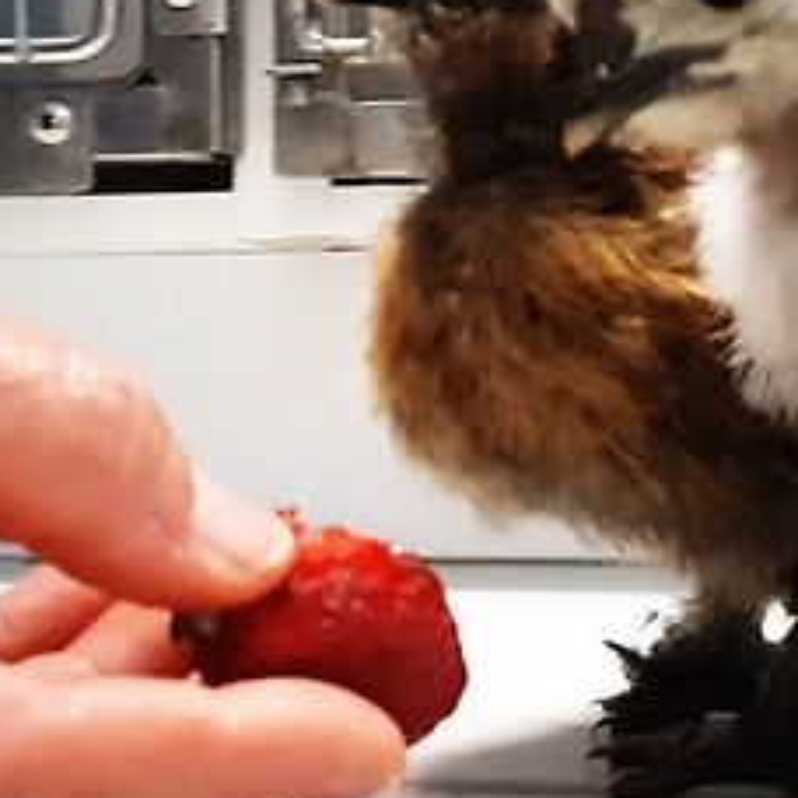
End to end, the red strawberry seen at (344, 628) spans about 31 mm.
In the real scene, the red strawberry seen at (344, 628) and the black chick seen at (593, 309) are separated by 78 mm, point to point.
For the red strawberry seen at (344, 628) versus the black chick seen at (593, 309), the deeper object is the black chick.
